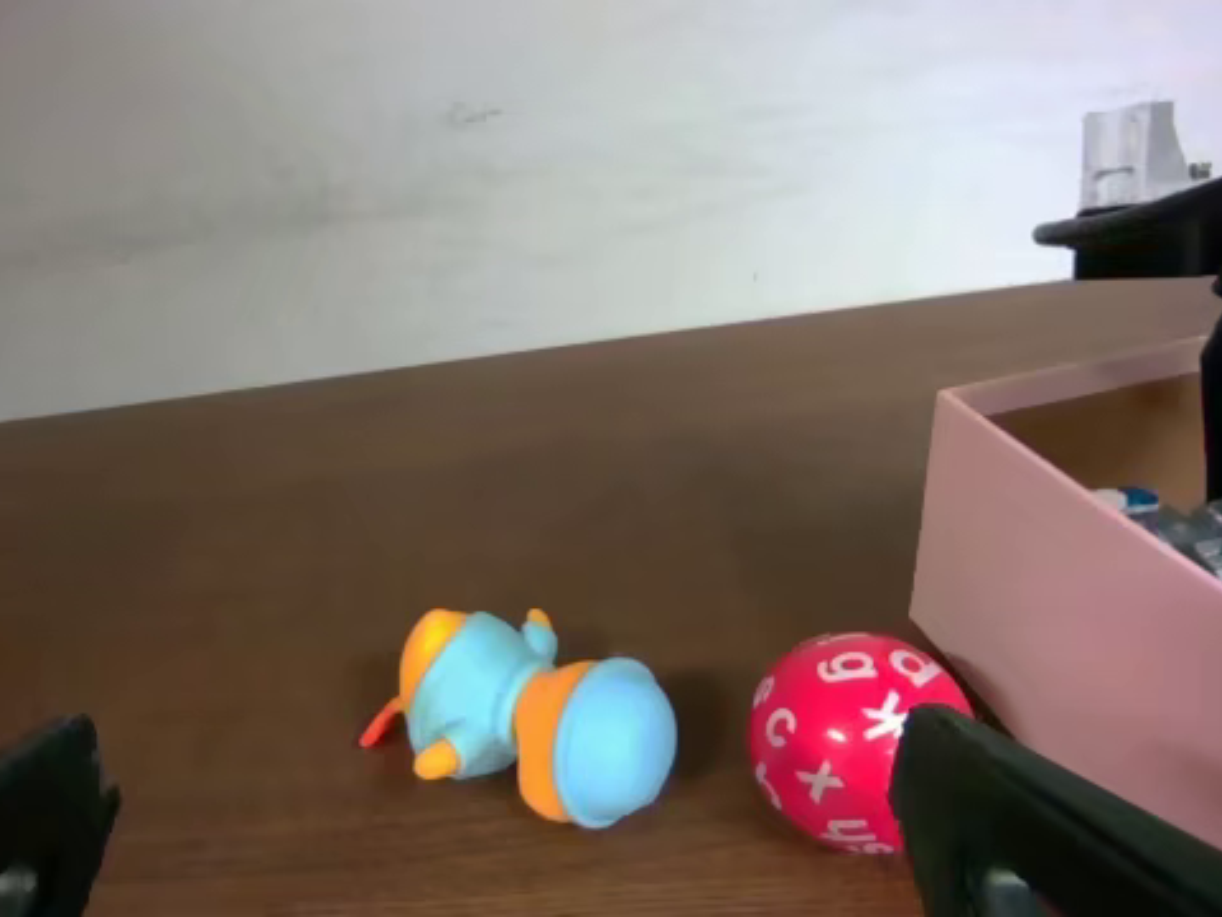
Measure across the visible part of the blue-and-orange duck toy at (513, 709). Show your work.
True size ≈ 10.2 cm
Edge pixels: (402, 656), (662, 780)
Size in pixels = sqrt((662 - 402)^2 + (780 - 656)^2) = 288 px
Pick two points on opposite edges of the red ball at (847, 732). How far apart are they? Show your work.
True size ≈ 6.2 cm
Edge pixels: (799, 826), (895, 640)
Size in pixels = sqrt((895 - 799)^2 + (826 - 640)^2) = 209 px
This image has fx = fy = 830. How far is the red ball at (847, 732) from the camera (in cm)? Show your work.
Depth = focal length * true size / size in pixels = 830 * 6.2 / 209 = 24.6 cm
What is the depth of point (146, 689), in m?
0.364
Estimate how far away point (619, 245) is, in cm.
58.5
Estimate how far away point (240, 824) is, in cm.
29.5
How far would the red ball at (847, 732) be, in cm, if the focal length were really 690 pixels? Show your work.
Depth = focal length * true size / size in pixels = 690 * 6.2 / 209 = 20.5 cm
